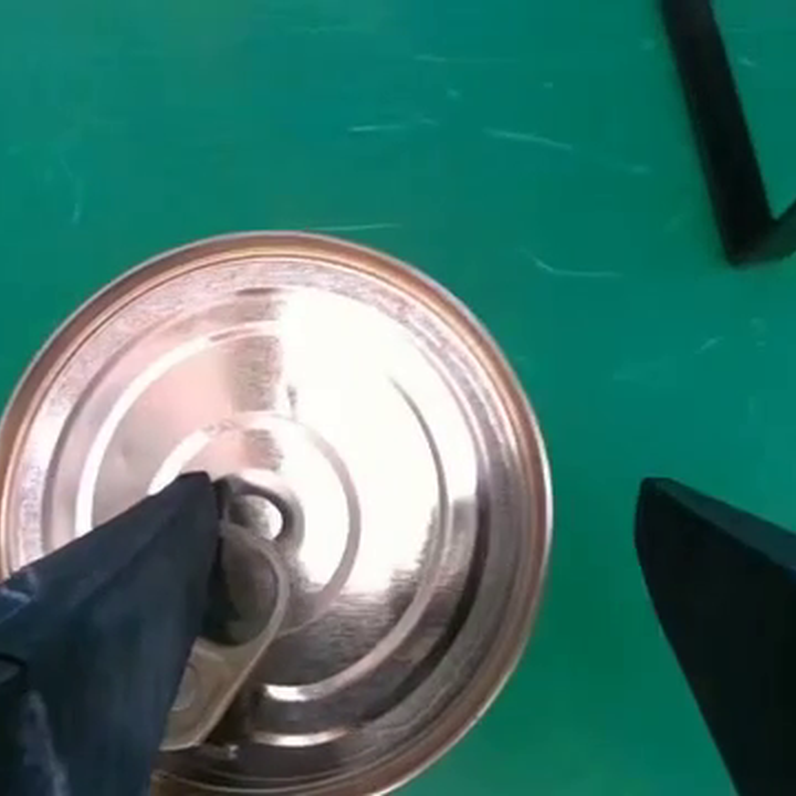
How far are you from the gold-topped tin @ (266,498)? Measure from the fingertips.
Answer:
2.7 cm.
